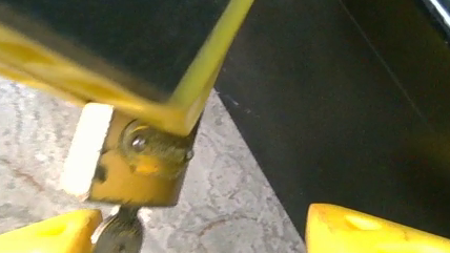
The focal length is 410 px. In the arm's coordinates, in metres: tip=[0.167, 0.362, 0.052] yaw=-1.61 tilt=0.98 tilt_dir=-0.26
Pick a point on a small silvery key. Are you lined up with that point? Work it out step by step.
Small silvery key: at (116, 245)
Spot straight below the gripper: (172, 244)
Error right in the picture ≈ -0.021 m
Error up in the picture ≈ -0.005 m
Picture right, in the arm's axes = (cos(yaw), sin(yaw)) = (cos(-1.61), sin(-1.61)) = (-0.039, -0.999)
Picture up, in the arm's axes = (-sin(yaw), cos(yaw)) = (0.999, -0.039)
Move = error right · picture right + error up · picture up = -0.021 · (-0.039, -0.999) + (-0.005) · (0.999, -0.039) = (-0.004, 0.021) m
New position = tip + move = (0.167, 0.362) + (-0.004, 0.021) = (0.163, 0.383) m
Distance to move = √((-0.004)² + 0.021²) = 0.021 m
Lined up (within 0.02 m)? 0.021 ≥ 0.02, so no
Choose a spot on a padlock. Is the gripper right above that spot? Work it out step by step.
Padlock: at (140, 171)
Spot straight below the gripper: (172, 244)
Error right in the picture ≈ -0.018 m
Error up in the picture ≈ 0.006 m
Picture right, in the arm's axes = (cos(yaw), sin(yaw)) = (cos(-1.61), sin(-1.61)) = (-0.039, -0.999)
Picture up, in the arm's axes = (-sin(yaw), cos(yaw)) = (0.999, -0.039)
Move = error right · picture right + error up · picture up = -0.018 · (-0.039, -0.999) + 0.006 · (0.999, -0.039) = (0.007, 0.018) m
New position = tip + move = (0.167, 0.362) + (0.007, 0.018) = (0.174, 0.380) m
Distance to move = √(0.007² + 0.018²) = 0.019 m
Lined up (within 0.02 m)? 0.019 < 0.02, so yes
